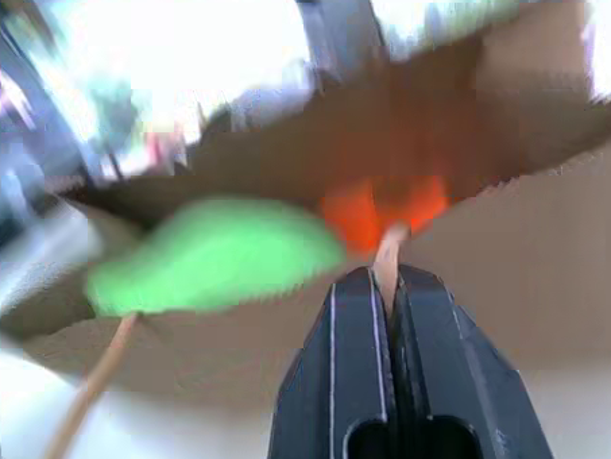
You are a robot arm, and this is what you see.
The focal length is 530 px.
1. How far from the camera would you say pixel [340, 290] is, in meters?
0.085m.
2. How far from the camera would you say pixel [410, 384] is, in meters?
0.065m.
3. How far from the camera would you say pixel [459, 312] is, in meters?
0.078m.
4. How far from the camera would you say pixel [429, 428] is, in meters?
0.060m.
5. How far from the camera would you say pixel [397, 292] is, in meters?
0.084m.
